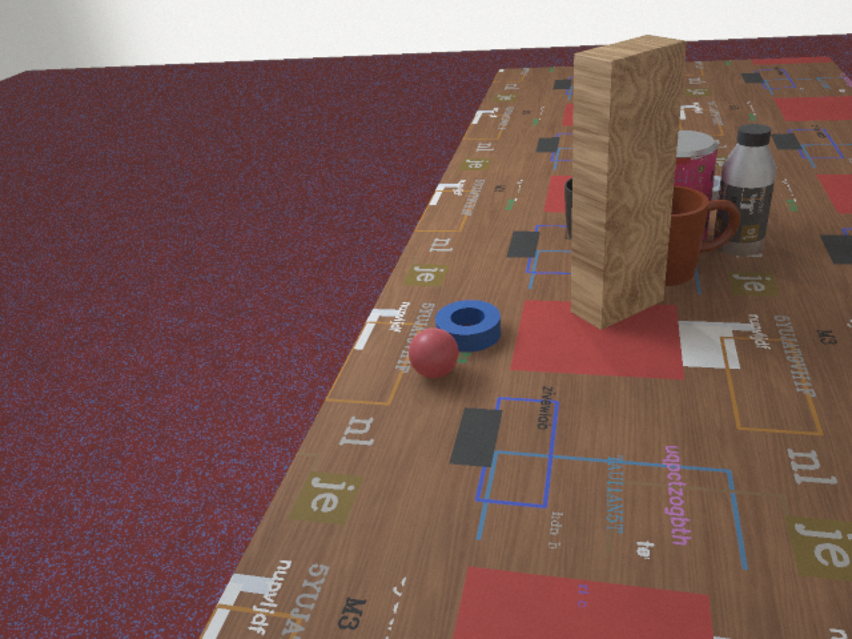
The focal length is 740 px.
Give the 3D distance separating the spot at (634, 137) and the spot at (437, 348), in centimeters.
23.3
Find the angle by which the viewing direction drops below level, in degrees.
32
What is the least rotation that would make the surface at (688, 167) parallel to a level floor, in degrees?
90
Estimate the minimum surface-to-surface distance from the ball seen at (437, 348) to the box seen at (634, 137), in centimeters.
13.2
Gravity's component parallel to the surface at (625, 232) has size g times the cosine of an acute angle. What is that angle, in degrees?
0
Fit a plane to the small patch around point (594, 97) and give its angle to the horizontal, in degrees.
90
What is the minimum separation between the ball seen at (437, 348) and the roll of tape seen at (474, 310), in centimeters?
1.5
